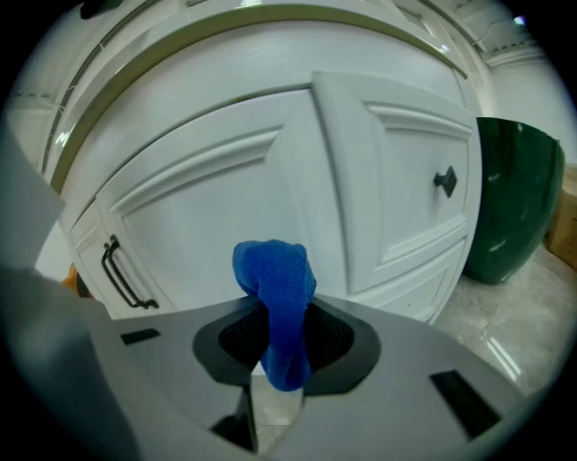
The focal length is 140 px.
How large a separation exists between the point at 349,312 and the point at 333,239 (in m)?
0.074

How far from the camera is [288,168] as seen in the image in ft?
0.341

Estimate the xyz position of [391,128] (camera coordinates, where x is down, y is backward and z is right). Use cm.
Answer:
(-8.7, -8.6, 9.1)

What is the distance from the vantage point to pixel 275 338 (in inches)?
2.79

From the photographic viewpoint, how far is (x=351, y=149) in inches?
3.75

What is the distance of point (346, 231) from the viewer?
125 mm

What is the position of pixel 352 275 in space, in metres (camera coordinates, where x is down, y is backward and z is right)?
(0.057, -0.146, 0.076)

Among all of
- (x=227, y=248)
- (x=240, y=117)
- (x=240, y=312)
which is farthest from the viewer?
(x=227, y=248)

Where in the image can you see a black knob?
(444,183)

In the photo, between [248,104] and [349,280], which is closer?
[248,104]

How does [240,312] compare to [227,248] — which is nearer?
[240,312]

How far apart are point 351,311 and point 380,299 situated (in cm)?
16.5

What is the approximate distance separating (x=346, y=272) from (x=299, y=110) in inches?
6.48

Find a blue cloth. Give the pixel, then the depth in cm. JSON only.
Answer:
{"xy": [275, 280], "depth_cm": 7.6}

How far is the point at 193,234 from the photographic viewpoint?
0.380 ft

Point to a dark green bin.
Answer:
(514, 199)

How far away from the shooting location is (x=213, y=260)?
0.416 ft

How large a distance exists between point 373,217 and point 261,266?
113 mm

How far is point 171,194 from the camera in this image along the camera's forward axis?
101 mm

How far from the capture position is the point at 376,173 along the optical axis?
0.340 ft
